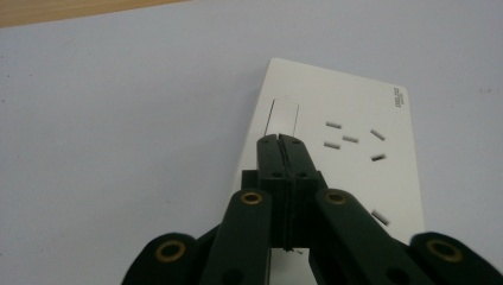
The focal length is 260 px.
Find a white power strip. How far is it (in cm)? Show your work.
Pixel: (331, 154)
Opposite edges: (253, 120), (416, 168)
Size in the image = √((416 − 253)² + (168 − 120)²) = 170 px
Physical size ≈ 8.4 cm
Depth = focal length × physical size ÷ size in the image = 260 × 8.4 ÷ 170 = 12.8 cm
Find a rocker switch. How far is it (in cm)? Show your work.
Pixel: (284, 116)
Opposite edges: (270, 117), (295, 123)
Size in the image = √((295 − 270)² + (123 − 117)²) = 26 px
Physical size ≈ 1.3 cm
Depth = focal length × physical size ÷ size in the image = 260 × 1.3 ÷ 26 = 13.0 cm
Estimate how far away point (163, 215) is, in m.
0.128
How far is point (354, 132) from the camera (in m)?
0.133
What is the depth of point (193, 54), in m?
0.190
